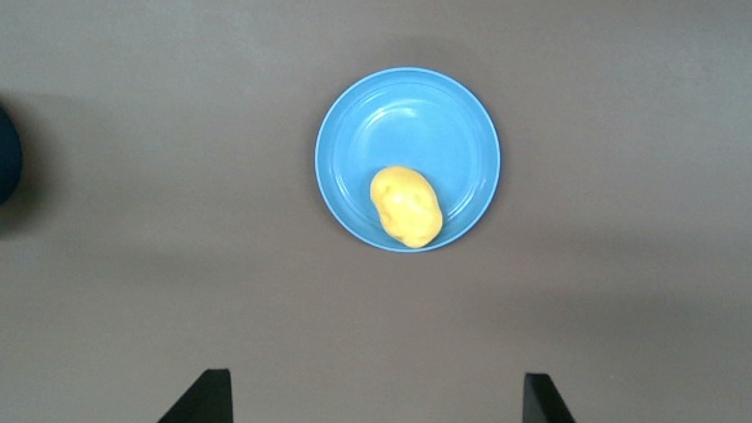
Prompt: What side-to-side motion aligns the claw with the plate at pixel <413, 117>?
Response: right 1.3 cm

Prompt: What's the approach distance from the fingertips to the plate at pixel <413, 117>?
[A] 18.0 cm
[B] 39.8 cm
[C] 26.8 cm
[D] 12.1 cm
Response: [B]

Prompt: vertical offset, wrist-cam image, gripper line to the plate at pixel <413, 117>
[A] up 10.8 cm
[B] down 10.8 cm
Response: [A]

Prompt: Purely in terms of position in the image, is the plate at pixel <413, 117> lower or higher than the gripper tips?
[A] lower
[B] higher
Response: [B]

